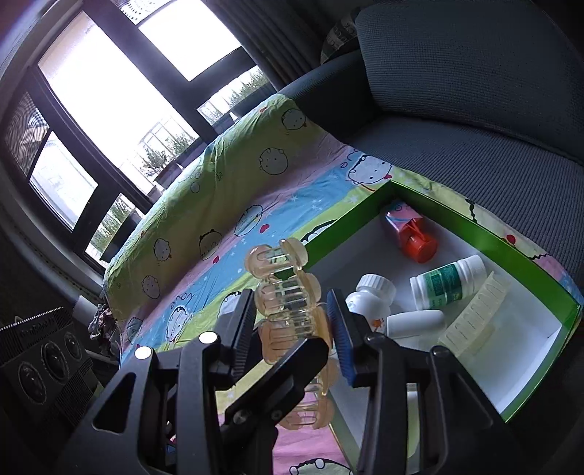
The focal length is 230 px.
As for the green label at pixel (444, 282) and the green box at pixel (485, 234), the farther away is the green label.
The distance between the lens and the point at (191, 145) is 118.0cm.
The green label at pixel (444, 282) and the green box at pixel (485, 234) are 6.1cm apart.
The segment joining the point at (279, 371) and the point at (250, 94) has a length of 144.3cm.
Between the point at (131, 255) and the point at (279, 371), the one lying at greater depth is the point at (131, 255).
The depth of the point at (327, 74) is 56.1cm.
